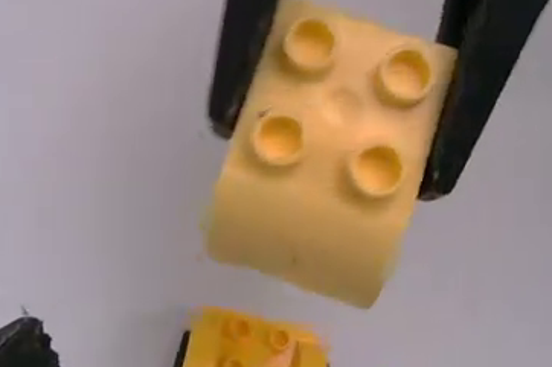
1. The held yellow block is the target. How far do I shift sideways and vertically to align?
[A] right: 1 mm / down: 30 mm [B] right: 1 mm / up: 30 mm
B
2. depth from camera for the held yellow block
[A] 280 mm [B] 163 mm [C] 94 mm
C
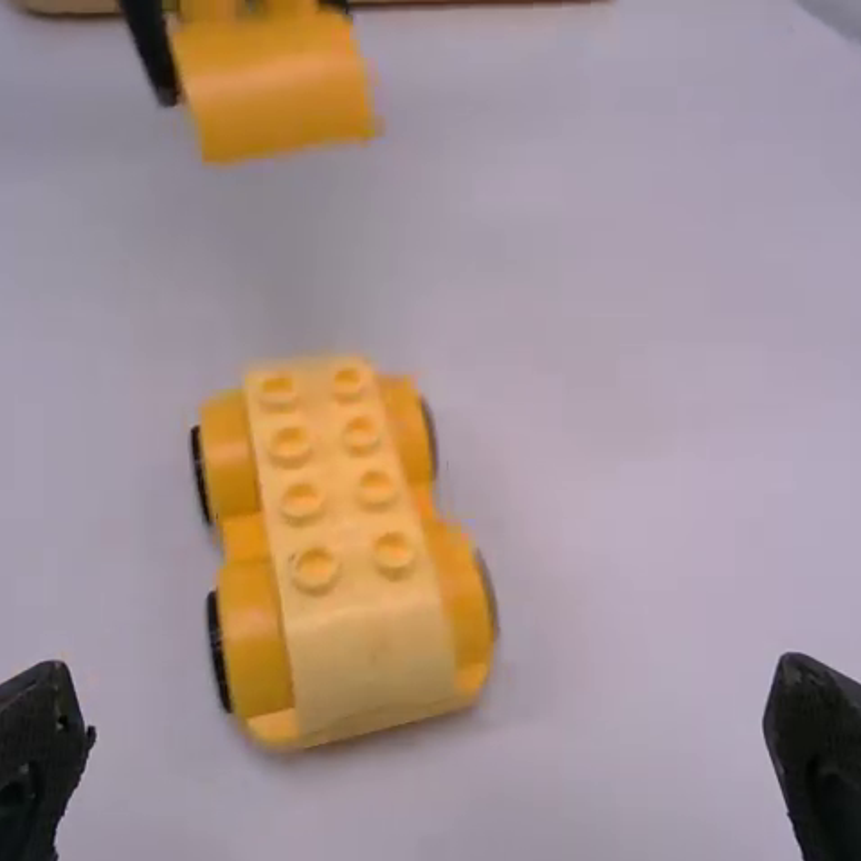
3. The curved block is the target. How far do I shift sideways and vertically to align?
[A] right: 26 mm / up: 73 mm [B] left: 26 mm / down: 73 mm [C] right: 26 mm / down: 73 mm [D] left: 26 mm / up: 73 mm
D
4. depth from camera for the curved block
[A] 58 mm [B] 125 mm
B
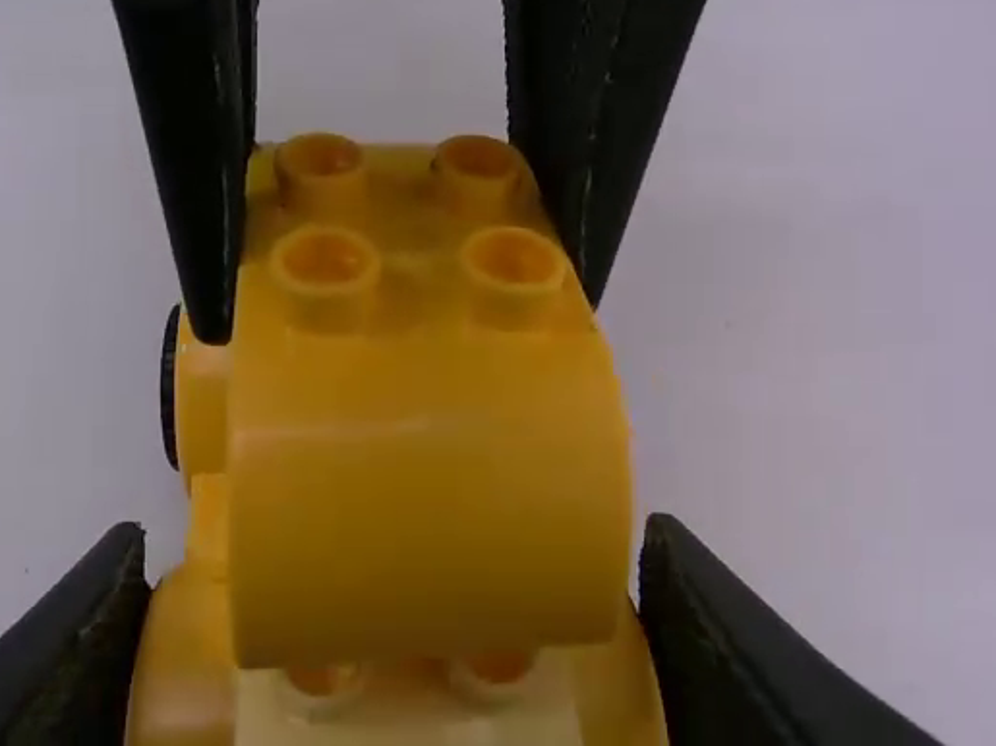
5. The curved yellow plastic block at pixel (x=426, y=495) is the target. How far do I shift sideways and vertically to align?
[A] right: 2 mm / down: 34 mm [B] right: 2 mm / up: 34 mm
B
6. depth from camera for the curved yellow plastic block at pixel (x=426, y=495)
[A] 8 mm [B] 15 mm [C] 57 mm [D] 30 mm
C
